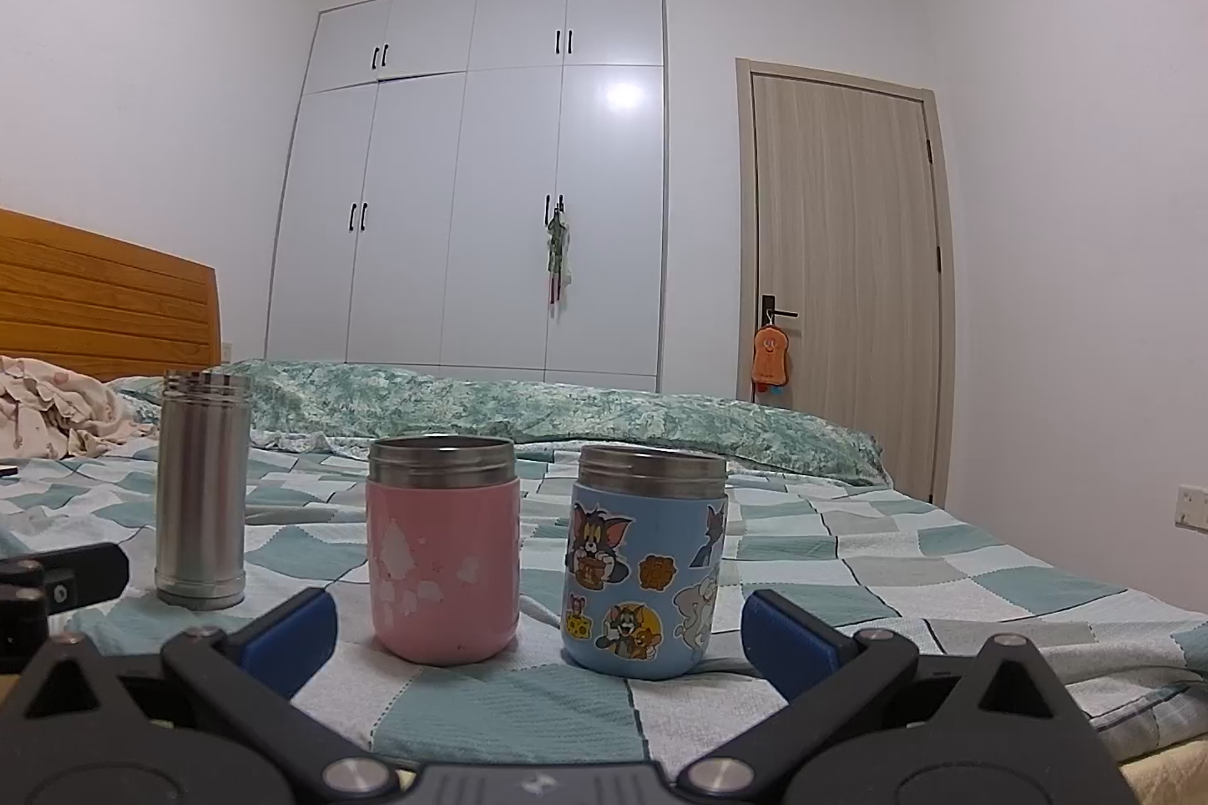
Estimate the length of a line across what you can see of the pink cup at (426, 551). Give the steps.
Real size: about 8.0 cm
Edge pixels: (366, 551), (519, 551)
Size in pixels = 519 - 366 = 153 px
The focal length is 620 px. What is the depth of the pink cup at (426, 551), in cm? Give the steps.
Distance from the camera = focal length * real size / size in pixels = 620 * 8.0 / 153 = 32.4 cm
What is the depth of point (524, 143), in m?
2.341
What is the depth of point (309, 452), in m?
1.110
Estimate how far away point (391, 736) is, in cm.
21.7
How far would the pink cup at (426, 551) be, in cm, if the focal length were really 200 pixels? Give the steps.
Distance from the camera = focal length * real size / size in pixels = 200 * 8.0 / 153 = 10.5 cm
